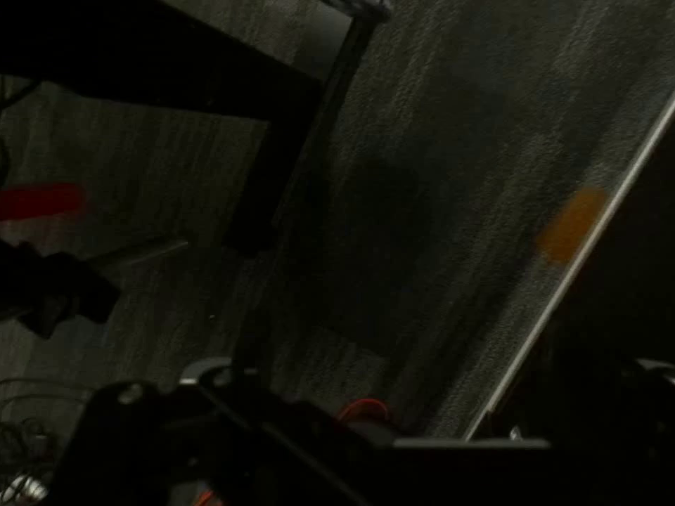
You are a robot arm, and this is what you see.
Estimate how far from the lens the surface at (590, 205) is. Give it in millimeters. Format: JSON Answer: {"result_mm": 921}
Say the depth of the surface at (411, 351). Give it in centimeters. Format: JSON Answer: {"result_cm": 104.3}
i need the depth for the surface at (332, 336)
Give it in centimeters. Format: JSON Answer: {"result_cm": 106.6}
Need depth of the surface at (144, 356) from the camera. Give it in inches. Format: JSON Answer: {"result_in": 45.4}
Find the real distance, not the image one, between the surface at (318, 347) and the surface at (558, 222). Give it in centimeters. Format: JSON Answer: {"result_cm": 52.1}
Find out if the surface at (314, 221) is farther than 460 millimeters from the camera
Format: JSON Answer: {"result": true}
